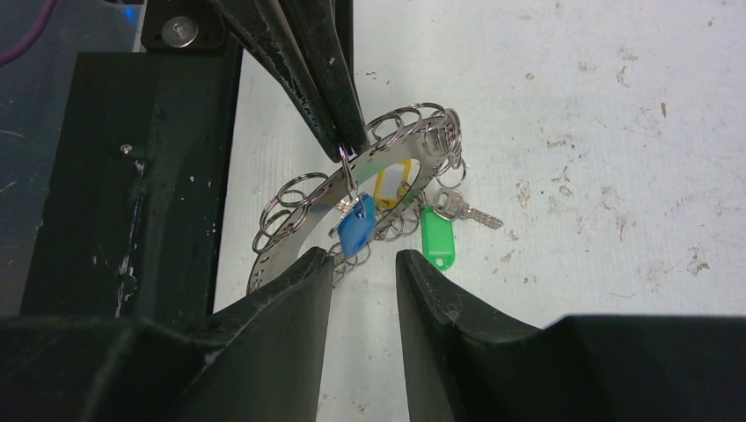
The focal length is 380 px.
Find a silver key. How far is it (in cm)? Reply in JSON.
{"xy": [451, 208], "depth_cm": 28.4}
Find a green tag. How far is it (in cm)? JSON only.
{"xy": [439, 248], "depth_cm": 27.7}
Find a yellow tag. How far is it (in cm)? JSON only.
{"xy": [390, 191], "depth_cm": 27.4}
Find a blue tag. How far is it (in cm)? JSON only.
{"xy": [355, 229], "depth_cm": 15.8}
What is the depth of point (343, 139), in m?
0.13
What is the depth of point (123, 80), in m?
0.31
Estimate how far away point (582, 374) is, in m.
0.03
